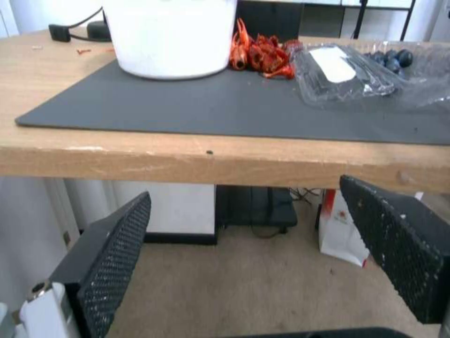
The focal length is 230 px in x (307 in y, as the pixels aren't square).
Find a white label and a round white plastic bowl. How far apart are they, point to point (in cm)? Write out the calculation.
White label: pixel (328, 57), depth: about 33.2 cm
Round white plastic bowl: pixel (164, 39), depth: about 30.3 cm
Gap across the image: about 23.3 cm
Depth gap = 33.2 - 30.3 = 2.9 cm
Distance = sqrt(gap across the image^2 + depth gap^2) = sqrt(23.3^2 + 2.9^2) = 23.5 cm
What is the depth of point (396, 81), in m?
0.28
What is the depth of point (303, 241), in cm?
119.2
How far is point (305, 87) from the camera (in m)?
0.30
